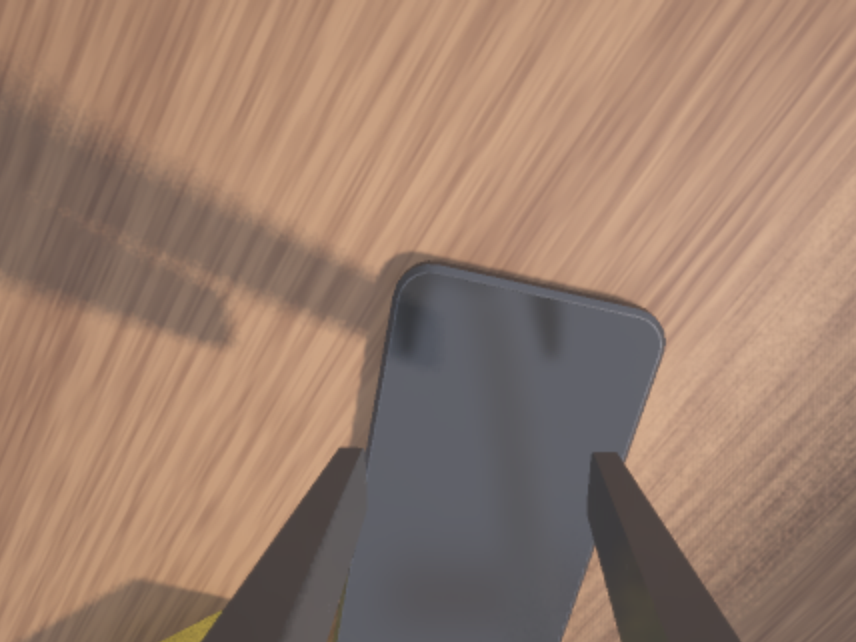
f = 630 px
In this image, pixel 365,35 sits on the gripper's left.
The separation between the fingertips and the phone measures 5.5cm.
The Euclidean distance from the gripper fingertips to pixel 483,455 is 5.0cm.
In the plane at right angles to the fingers, the tool must move to align with pixel 485,557 by 0.2cm to the right and 5.4cm down.
